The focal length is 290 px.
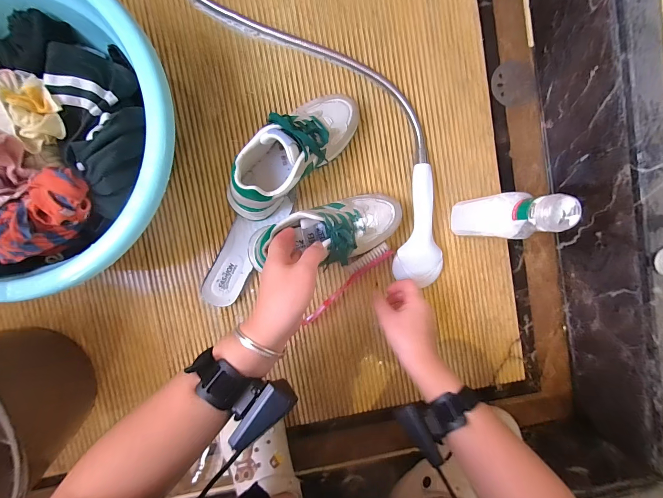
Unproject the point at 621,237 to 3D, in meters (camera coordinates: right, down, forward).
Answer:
(0.413, -0.017, 0.421)

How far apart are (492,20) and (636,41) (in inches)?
8.55

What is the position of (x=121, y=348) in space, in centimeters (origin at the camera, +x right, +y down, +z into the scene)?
(-35.1, 16.6, 48.8)

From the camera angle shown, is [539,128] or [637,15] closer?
[637,15]

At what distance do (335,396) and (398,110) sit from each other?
1.650 ft

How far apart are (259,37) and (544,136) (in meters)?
0.513

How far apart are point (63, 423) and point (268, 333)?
1.393 ft

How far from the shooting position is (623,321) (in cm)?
44.4

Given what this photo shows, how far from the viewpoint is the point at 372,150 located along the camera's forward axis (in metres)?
0.493

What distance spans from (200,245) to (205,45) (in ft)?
1.049

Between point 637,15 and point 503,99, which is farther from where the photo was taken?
point 503,99

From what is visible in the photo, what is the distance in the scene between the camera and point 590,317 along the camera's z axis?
50.0 cm

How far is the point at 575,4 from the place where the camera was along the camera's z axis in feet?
1.380

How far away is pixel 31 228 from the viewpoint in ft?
1.016

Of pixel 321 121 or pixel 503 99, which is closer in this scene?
pixel 321 121

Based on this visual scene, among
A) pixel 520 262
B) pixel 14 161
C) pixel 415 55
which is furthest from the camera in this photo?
pixel 520 262

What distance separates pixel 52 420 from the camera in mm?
429

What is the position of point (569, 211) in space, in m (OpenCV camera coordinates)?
(0.263, -0.042, 0.325)

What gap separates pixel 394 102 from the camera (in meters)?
0.485

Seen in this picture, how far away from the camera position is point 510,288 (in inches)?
20.74

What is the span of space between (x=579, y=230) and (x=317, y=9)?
558mm

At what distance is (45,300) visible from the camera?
46.4 centimetres

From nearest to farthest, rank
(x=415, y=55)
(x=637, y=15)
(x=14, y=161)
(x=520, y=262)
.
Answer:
(x=14, y=161)
(x=637, y=15)
(x=415, y=55)
(x=520, y=262)
